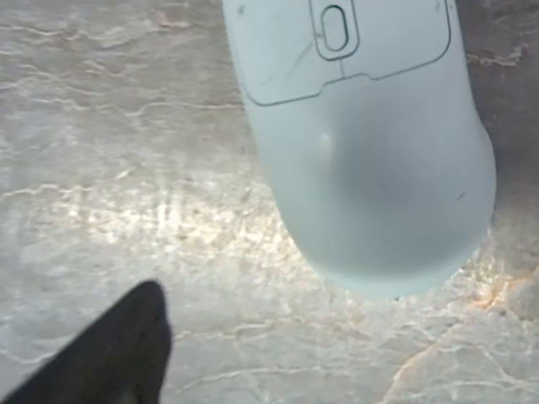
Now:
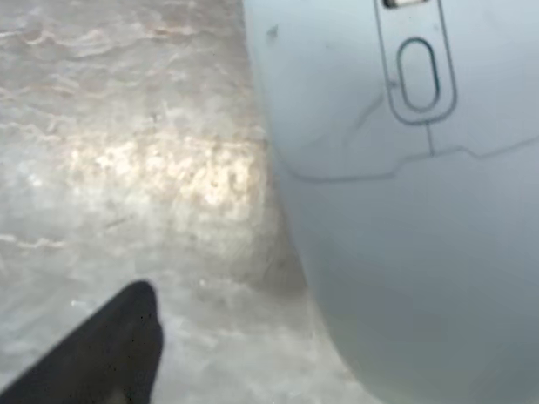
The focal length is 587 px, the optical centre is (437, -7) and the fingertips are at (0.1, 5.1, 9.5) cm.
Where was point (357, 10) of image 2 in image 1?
out of view
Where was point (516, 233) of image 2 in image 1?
[404, 135]
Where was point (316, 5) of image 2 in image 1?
out of view
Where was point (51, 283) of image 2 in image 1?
[83, 219]
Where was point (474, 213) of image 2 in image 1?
[374, 122]
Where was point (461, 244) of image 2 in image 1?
[366, 143]
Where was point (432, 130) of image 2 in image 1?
[343, 63]
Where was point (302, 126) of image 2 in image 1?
[260, 70]
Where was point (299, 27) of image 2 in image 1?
[257, 5]
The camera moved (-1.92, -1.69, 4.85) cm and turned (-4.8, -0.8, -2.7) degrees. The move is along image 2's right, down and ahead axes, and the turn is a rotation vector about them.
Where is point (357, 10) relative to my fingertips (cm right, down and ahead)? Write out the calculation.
Match in image 1: out of view, so can't triangulate
Estimated depth ~ 9.1 cm
Right of the camera = (x - centre x) * depth / focal length = (357 - 437) * 9.1 / 587 = -1.2 cm
Down from the camera = (y - centre y) * depth / focal length = (10 - (-7)) * 9.1 / 587 = 0.3 cm
Offset = (right, down, depth) - fingertips = (-1.2, 0.3, 9.1) - (0.1, 5.1, 9.5) = (-1.3, -4.8, -0.4) cm
Between the fingers? no
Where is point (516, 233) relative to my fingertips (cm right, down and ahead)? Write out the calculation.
Match in image 1: (404, 135)
Lens distortion: small
Corrected for the turn = (404, 135) rotated by (4.8, 0.8, 2.7) degrees = (407, 82)
Shift in y = 82 - 233 = -151 px
Pixels from centre = 82 - (-7) = 89 px
Depth = (focal length * move down - pixels from centre * move ahead) / shift = (587 * (-1.69) - 89 * 4.85) / (-151) = (-992.03 - 431.65) / (-151) = -1423.68 / (-151) = 9.4 cm
Right of the camera ~ 1.3 cm
Down from the camera ~ 3.6 cm
Offset = (right, down, depth) - fingertips = (1.3, 3.6, 9.4) - (0.1, 5.1, 9.5) = (1.2, -1.5, -0.1) cm
Between the fingers? maybe
